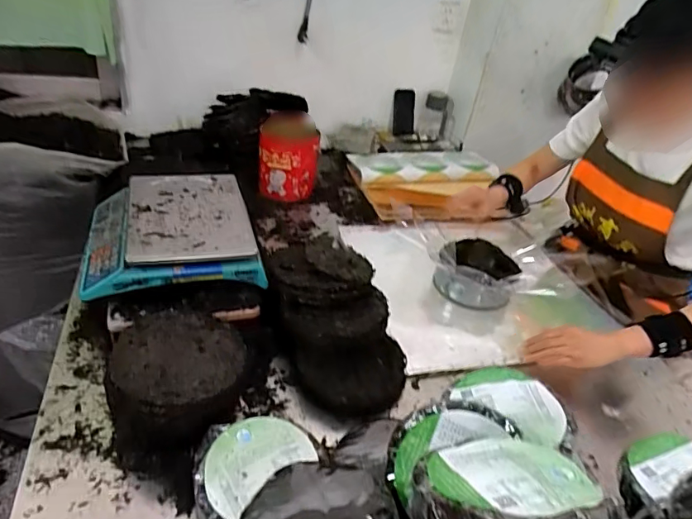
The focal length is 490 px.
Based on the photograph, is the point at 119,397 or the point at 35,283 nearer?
the point at 119,397

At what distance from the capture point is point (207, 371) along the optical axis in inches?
28.15

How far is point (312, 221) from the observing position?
1402 millimetres

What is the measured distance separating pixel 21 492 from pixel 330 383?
1.536 feet

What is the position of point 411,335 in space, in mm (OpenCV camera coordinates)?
(135, 158, 1046)

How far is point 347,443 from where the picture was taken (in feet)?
2.369

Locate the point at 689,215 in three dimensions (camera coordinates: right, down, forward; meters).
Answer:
(0.716, -0.093, 1.086)

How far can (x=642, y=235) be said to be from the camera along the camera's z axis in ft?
3.843

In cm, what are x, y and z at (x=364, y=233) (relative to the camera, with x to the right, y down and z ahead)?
(4.7, -7.1, 135.6)

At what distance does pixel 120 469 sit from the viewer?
688mm

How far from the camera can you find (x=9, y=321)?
1357 mm

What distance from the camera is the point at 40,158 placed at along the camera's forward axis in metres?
1.192

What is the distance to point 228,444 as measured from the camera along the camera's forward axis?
0.670m

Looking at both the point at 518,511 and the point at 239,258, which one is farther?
the point at 239,258

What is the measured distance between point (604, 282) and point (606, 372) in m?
0.223

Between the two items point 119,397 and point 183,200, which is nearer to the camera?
point 119,397

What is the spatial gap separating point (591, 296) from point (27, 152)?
1.400 metres

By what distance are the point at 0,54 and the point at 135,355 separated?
1.459 meters

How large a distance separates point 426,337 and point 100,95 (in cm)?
134.6

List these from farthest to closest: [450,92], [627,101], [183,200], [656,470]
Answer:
[450,92] > [627,101] > [183,200] > [656,470]

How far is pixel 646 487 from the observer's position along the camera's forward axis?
661 millimetres

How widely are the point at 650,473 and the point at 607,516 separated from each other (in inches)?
12.25

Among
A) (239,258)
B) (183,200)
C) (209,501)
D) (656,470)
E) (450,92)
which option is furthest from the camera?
(450,92)
